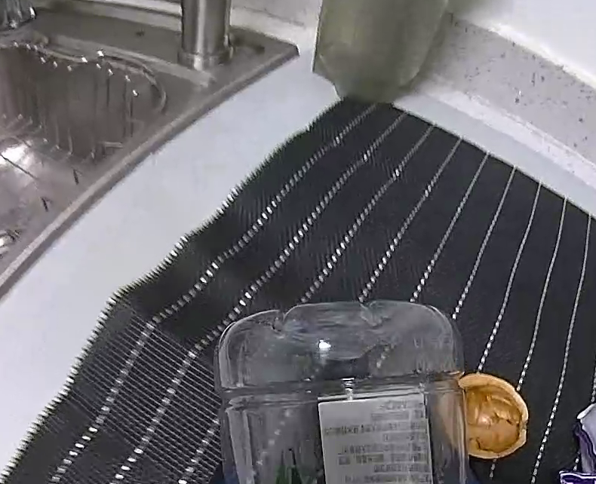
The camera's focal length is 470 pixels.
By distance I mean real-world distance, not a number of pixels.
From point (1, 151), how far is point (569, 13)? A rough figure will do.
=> 21 inches
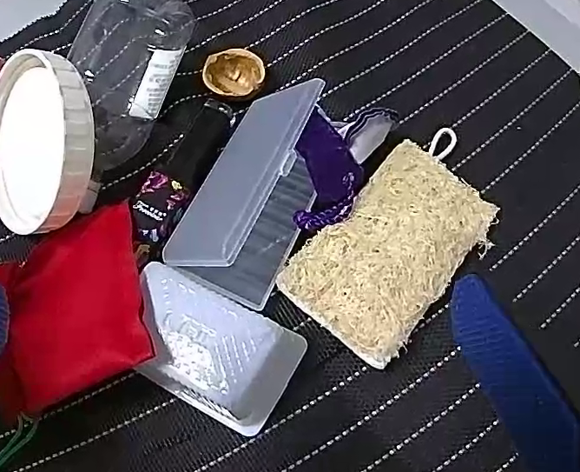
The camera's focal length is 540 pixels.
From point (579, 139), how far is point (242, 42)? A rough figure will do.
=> 9 inches
